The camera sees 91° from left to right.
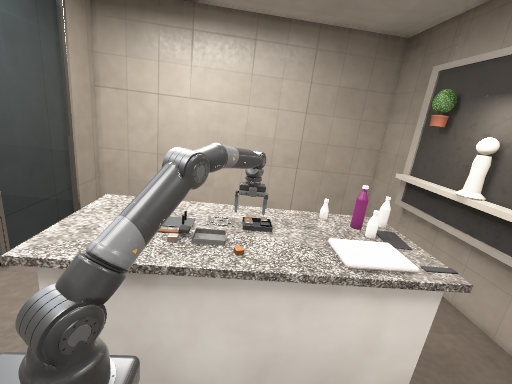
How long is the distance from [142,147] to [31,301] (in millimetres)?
3342

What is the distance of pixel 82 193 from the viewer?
10.519 feet

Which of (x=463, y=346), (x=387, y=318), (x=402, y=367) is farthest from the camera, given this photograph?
(x=463, y=346)

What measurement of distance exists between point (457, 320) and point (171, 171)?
2.707 metres

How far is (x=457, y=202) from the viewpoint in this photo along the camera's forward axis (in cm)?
224.2

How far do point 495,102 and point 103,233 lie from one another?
2.765 m

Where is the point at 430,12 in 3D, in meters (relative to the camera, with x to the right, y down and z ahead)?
(1.806, -1.858, 2.617)

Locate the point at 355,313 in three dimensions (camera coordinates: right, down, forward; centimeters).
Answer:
(44.6, 54.5, 113.4)

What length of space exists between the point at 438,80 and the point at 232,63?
2345 millimetres

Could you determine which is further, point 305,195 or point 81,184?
point 305,195

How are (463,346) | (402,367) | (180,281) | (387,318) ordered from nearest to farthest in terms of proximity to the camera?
(180,281) → (387,318) → (402,367) → (463,346)

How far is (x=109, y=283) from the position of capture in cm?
51.4

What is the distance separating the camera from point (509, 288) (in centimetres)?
189.8

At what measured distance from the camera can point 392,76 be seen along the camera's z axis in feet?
11.390

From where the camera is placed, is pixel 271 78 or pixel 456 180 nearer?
pixel 456 180

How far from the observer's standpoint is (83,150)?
3141 mm

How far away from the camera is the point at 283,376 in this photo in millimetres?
1212

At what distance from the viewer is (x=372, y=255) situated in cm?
117.6

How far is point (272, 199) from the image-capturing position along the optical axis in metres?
3.857

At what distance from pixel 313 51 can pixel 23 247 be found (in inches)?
138.83

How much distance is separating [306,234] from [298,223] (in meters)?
0.148

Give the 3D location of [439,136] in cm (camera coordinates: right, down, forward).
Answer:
(182.1, -55.1, 250.9)

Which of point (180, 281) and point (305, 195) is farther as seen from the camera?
point (305, 195)
